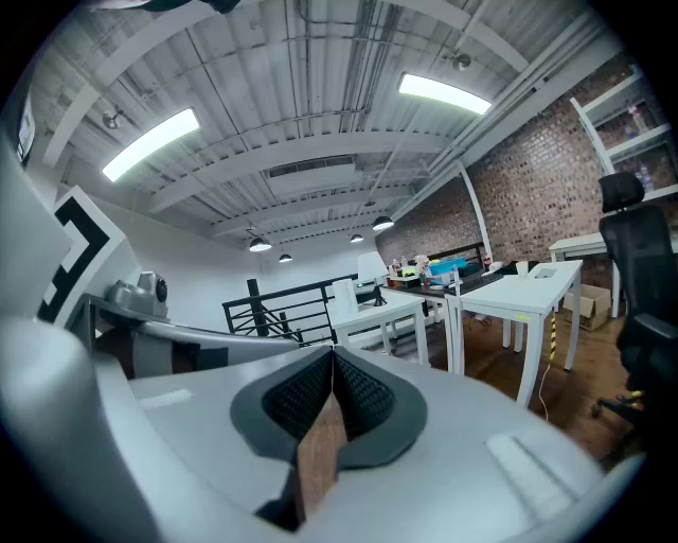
The surface at (x=448, y=181) or the surface at (x=422, y=351): which one is nearer the camera? -> That would be the surface at (x=422, y=351).
Let me know whether the surface at (x=342, y=310) is farther from the camera than 60 cm. Return a boolean. -> true
Depth-wise, which is further back, the surface at (x=316, y=223) or the surface at (x=274, y=170)? -> The surface at (x=316, y=223), by depth.
Say the depth of the surface at (x=375, y=302). [centimeters] -> The surface at (x=375, y=302) sits about 107 cm away.
Give me the depth of the surface at (x=444, y=203). [centimeters] -> Its depth is about 305 cm.
Now find how far the surface at (x=342, y=310) is from the surface at (x=448, y=181). [centimeters] -> About 357 cm.
Kindly provide the distance between the surface at (x=444, y=203) and the surface at (x=316, y=223). [centimeters] -> 361 cm
